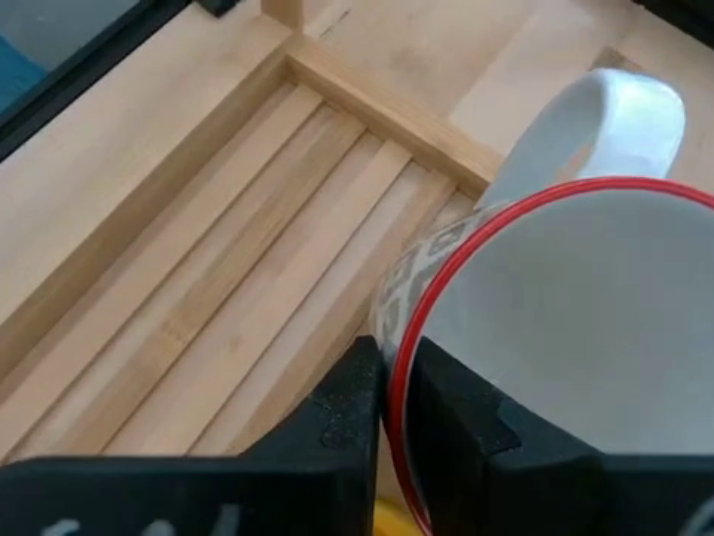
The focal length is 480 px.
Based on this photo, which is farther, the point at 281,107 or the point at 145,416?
the point at 281,107

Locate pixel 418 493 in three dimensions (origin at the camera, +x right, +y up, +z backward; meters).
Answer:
(0.011, -0.042, -0.089)

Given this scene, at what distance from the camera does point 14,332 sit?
178 mm

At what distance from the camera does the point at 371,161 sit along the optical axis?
0.237 meters

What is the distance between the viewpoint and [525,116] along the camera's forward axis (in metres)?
0.260

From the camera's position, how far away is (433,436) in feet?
0.270

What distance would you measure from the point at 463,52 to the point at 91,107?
0.645 feet

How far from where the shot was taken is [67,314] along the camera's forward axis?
0.195 metres

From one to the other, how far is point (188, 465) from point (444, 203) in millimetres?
212

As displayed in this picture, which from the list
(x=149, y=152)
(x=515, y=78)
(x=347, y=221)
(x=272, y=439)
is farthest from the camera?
(x=515, y=78)

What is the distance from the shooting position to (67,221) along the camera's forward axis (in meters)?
0.187

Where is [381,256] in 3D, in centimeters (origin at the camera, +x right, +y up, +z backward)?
(1.1, 0.5, -22.1)

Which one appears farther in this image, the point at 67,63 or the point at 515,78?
the point at 515,78

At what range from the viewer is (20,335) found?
180mm

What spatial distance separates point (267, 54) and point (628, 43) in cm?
21.5

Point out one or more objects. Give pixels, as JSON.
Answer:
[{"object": "grey-patterned mug", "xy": [592, 343]}]

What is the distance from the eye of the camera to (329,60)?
23.8 centimetres

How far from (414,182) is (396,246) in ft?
0.117
